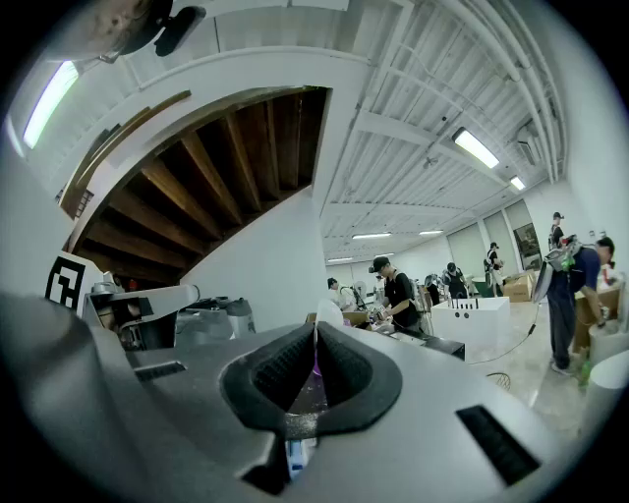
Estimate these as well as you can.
Q: Camera distance of the surface at (231, 188)? Measure in feet.
A: 4.1 ft
Q: depth from camera for the surface at (255, 258)
Measure in feet.
A: 5.5 ft
Q: What depth does the camera see the surface at (187, 233) at? Measure in feet.
A: 3.9 ft
Q: Which is closest to the camera between the surface at (351, 272) and the surface at (391, 154)?
A: The surface at (391, 154)
Q: depth from camera for the surface at (294, 237)
Measure in feet.
A: 6.1 ft
Q: Camera-to-surface at (255, 251) range? Measure in feet.
A: 5.6 ft
Q: what is distance between the surface at (231, 188) and the surface at (187, 233)
Measure in feet.
A: 2.1 ft
Q: Estimate the real-world distance between the surface at (255, 251) and the surface at (255, 258). Measure in feet.
A: 0.3 ft
